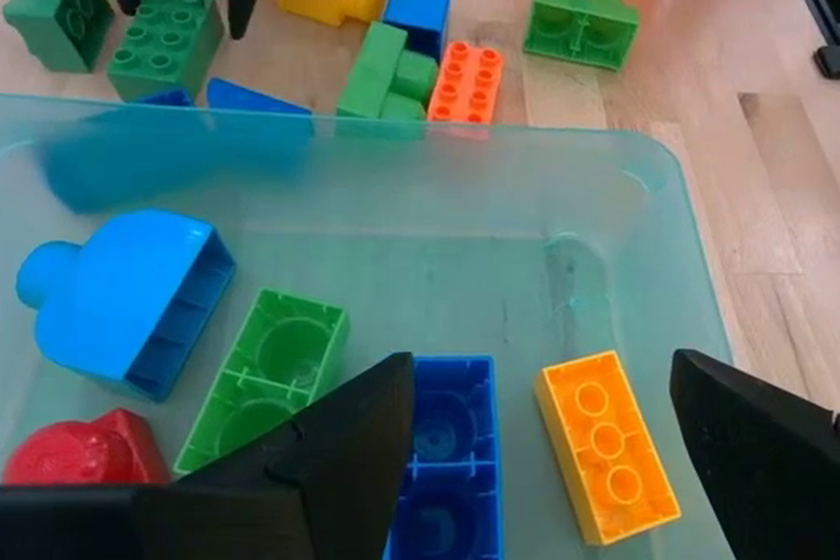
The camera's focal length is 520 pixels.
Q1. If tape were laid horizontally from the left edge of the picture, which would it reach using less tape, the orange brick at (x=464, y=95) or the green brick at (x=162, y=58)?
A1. the green brick

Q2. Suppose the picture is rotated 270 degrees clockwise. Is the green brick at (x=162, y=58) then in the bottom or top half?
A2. bottom

